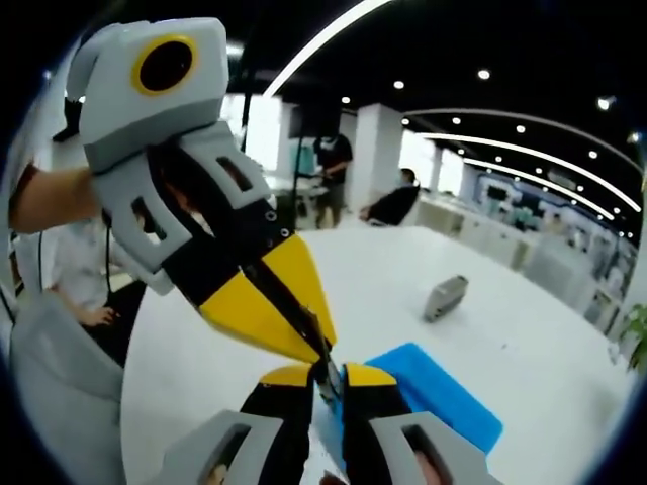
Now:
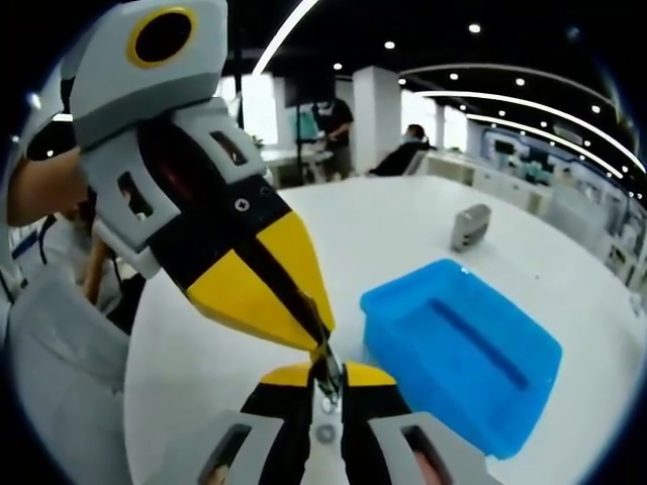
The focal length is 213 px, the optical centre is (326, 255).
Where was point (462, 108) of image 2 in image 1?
[460, 152]
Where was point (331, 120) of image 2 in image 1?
[331, 155]
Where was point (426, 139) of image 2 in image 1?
[417, 184]
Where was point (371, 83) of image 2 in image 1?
[375, 121]
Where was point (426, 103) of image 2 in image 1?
[425, 145]
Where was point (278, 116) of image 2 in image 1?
[281, 143]
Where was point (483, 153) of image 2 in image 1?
[476, 197]
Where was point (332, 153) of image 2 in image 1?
[327, 189]
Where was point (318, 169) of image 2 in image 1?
[312, 203]
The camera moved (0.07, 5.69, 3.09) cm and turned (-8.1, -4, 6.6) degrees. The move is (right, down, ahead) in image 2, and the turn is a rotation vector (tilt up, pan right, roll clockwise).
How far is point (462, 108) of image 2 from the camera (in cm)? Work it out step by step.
In image 1: (460, 152)
Lens distortion: too large to triangulate
Estimated depth ≈ 372.2 cm
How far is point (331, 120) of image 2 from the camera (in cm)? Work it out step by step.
In image 1: (331, 155)
Lens distortion: too large to triangulate
Estimated depth ≈ 192.4 cm
